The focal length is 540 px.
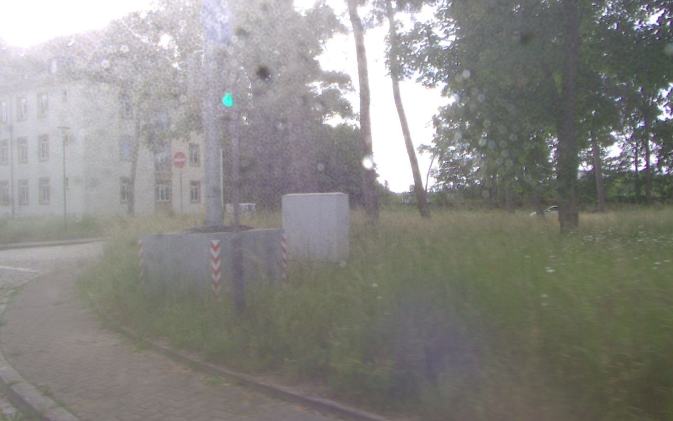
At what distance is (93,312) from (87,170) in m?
39.3

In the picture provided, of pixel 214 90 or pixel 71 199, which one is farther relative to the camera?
pixel 71 199

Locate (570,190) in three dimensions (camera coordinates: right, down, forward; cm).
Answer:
(702, -56, 1642)

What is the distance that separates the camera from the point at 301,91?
10.5m

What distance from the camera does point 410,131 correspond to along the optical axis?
32.5 m

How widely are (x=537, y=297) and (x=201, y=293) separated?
3.79 metres

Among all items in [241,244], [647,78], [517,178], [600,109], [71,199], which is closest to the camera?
[241,244]

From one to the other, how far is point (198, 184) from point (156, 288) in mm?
49502

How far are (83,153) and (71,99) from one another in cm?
450

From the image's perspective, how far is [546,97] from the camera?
52.0 feet

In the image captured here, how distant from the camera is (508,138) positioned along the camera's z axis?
16.5 m

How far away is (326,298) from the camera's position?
5.65 metres

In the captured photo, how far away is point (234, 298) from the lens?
5409 mm

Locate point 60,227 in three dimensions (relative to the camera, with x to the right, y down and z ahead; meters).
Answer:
(-14.26, 0.84, 27.84)

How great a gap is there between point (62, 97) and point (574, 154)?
136ft

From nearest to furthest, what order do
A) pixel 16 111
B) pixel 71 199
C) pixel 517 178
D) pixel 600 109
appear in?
pixel 600 109 → pixel 517 178 → pixel 71 199 → pixel 16 111

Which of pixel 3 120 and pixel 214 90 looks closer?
pixel 214 90

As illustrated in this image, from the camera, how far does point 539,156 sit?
1840 centimetres

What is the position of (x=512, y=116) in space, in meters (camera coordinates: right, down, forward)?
(5.27, -2.71, 16.39)

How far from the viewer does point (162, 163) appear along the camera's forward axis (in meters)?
50.2

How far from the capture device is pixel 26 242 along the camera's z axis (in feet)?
80.3

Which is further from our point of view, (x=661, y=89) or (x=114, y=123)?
(x=114, y=123)

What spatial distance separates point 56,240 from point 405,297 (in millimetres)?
25169
